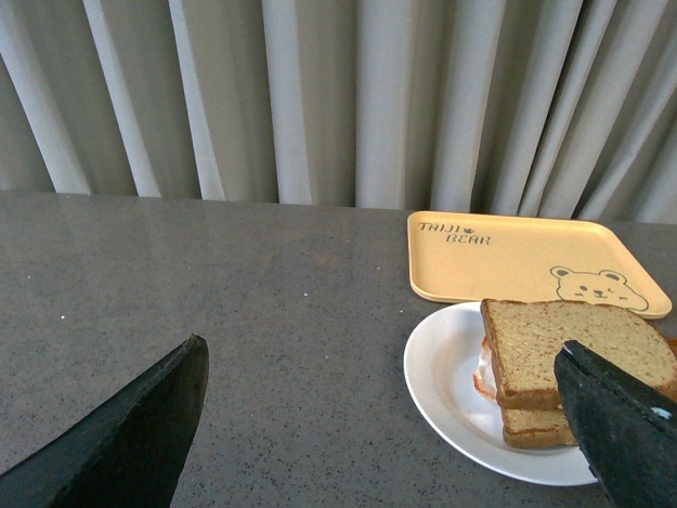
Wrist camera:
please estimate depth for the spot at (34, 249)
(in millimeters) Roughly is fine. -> 611 mm
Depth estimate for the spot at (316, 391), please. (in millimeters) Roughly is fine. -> 394 mm
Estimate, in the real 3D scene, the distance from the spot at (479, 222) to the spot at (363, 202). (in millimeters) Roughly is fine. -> 191 mm
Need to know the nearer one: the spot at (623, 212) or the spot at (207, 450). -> The spot at (207, 450)
